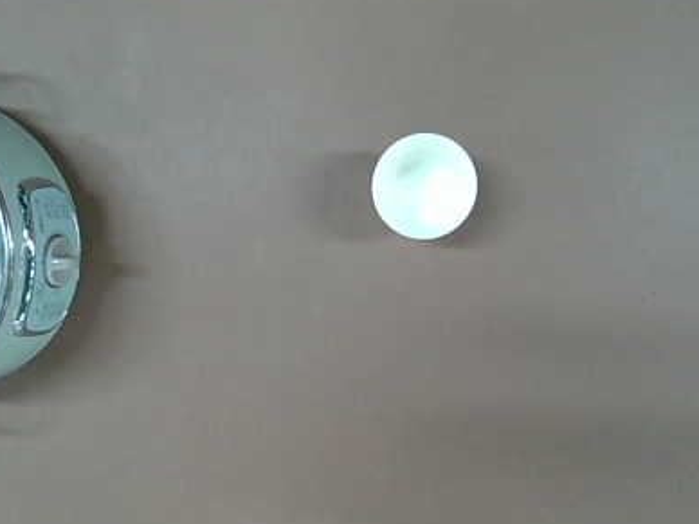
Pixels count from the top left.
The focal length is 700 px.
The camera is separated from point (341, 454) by 0.621 m.
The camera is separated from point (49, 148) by 0.617 m.
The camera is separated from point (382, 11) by 0.603 m.
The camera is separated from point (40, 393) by 0.627 m.
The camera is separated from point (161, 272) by 0.619 m.
